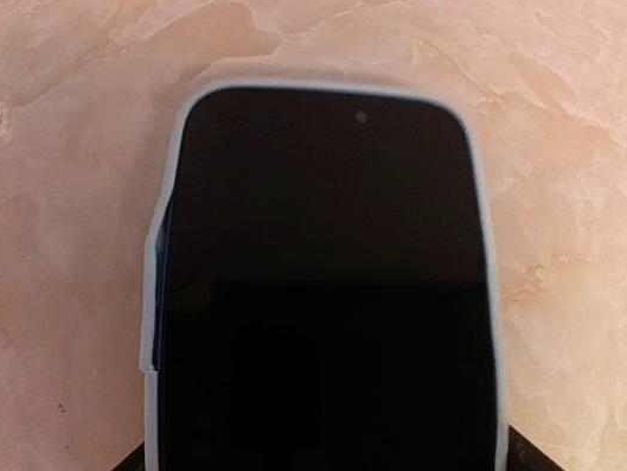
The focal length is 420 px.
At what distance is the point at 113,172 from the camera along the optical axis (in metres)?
0.111

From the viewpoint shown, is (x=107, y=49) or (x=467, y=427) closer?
(x=467, y=427)

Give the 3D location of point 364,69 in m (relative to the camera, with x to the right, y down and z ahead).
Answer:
(0.015, -0.051, 0.120)

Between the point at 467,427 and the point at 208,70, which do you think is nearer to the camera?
the point at 467,427

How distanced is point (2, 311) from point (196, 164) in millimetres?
76

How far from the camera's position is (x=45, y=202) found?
10.8 centimetres

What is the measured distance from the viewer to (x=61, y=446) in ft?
0.311

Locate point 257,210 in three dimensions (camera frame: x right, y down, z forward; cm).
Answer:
(-1.3, -0.6, 9.8)

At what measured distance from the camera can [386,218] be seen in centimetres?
10.0

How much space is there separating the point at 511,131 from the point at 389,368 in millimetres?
83

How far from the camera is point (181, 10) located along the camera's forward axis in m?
0.122

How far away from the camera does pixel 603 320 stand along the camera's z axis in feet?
0.359

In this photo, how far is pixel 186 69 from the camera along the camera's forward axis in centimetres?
11.8

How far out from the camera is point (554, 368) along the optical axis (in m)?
0.106

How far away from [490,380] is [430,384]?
1.6 cm

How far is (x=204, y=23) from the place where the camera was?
0.121 metres

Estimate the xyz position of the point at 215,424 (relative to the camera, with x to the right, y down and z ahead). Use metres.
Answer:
(-0.022, 0.041, 0.084)

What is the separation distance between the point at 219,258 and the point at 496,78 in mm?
103

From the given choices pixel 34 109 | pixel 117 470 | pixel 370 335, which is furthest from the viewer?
pixel 34 109

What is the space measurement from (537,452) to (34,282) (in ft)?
0.447

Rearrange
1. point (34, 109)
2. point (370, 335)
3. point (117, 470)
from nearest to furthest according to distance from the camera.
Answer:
point (117, 470) < point (370, 335) < point (34, 109)

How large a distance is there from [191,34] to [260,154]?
0.179ft
